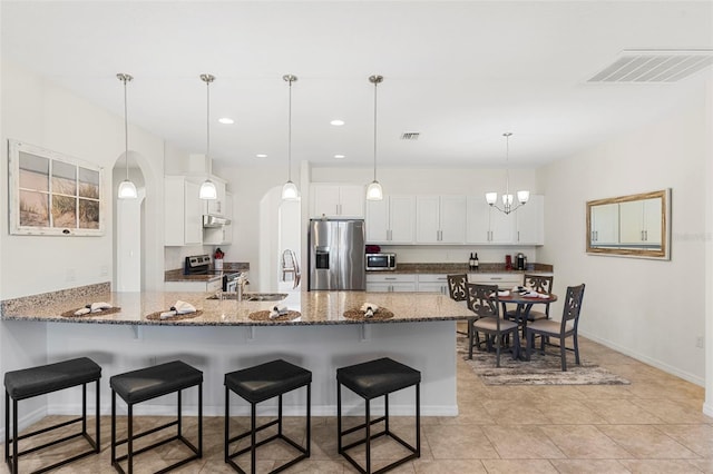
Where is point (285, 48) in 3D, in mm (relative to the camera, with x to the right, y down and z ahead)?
(-455, -1215, 2434)

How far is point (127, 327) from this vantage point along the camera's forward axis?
2.90 metres

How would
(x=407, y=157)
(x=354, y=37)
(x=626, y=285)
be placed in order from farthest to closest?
1. (x=407, y=157)
2. (x=626, y=285)
3. (x=354, y=37)

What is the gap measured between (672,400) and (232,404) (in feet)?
12.2

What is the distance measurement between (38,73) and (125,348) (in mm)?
2156

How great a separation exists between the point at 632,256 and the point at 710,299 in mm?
1465

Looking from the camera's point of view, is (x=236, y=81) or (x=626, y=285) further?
(x=626, y=285)

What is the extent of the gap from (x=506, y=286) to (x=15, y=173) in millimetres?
6069

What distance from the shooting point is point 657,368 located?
13.1 feet

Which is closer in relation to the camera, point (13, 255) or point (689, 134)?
point (13, 255)

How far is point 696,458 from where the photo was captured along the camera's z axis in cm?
241

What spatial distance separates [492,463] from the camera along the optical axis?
2375 mm

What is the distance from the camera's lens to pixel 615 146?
4.61 m

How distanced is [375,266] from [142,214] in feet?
12.1

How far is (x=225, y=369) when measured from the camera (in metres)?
2.91

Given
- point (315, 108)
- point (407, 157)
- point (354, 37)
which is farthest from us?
point (407, 157)

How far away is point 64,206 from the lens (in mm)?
3049

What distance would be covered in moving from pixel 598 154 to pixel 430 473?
4.54 meters

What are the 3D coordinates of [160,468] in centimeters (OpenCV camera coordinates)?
(-119, 142, 230)

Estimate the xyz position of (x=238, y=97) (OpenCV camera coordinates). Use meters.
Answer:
(-1.02, -1.21, 3.27)

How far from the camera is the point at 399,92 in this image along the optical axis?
10.3 feet

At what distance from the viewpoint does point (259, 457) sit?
7.95 feet

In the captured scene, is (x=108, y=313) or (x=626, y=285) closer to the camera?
(x=108, y=313)
